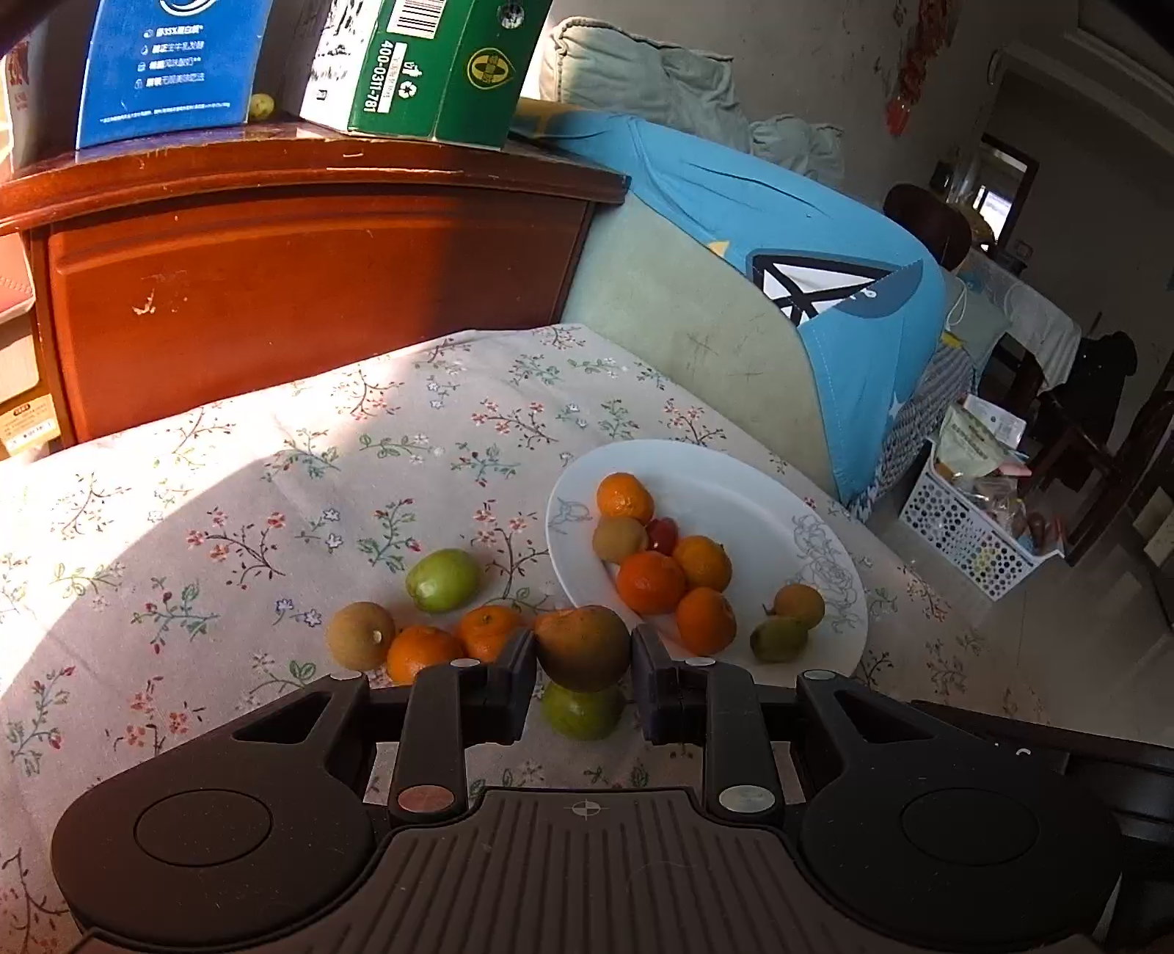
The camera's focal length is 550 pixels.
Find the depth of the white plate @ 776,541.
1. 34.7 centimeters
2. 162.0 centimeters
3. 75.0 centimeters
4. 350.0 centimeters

1.

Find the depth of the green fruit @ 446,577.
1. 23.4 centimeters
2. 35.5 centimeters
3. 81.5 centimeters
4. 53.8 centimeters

1.

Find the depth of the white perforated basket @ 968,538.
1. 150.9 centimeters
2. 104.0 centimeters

2.

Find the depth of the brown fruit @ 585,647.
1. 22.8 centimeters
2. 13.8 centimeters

2.

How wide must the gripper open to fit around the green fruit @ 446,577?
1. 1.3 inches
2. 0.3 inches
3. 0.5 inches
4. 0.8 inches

1.

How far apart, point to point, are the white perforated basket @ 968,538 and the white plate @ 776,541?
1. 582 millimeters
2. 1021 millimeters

2.

